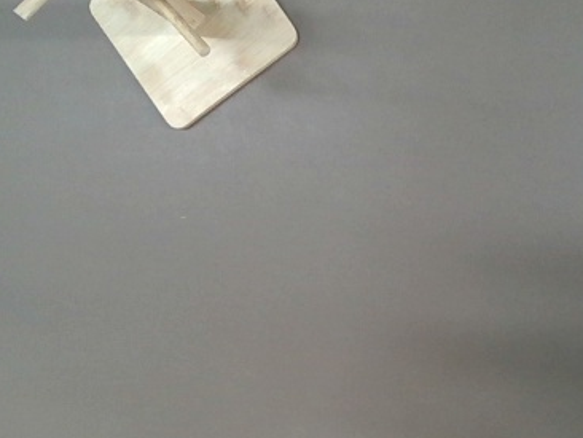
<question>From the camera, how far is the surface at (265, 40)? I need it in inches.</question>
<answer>24.8 in</answer>
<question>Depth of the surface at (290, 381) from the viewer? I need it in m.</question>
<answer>0.662 m</answer>
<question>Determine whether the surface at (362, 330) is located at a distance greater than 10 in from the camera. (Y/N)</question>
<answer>Y</answer>
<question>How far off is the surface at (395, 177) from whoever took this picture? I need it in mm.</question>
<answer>626 mm</answer>
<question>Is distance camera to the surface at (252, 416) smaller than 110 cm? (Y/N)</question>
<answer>Y</answer>
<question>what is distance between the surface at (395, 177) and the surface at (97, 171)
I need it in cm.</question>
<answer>31.9 cm</answer>
